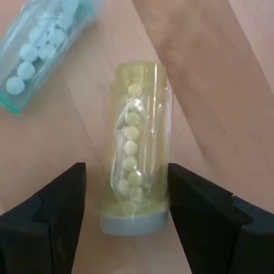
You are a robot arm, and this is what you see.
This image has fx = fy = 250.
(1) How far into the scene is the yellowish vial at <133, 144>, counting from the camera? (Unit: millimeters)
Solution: Depth: 109 millimeters.
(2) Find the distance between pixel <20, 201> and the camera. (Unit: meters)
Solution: 0.100 meters or so.
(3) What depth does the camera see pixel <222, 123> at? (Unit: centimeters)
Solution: That's 12.4 centimeters.
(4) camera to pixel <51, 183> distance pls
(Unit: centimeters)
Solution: Its depth is about 8.2 centimeters.
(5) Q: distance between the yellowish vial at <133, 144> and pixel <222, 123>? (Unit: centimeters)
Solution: About 4.6 centimeters.
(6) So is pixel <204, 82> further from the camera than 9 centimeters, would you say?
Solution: yes
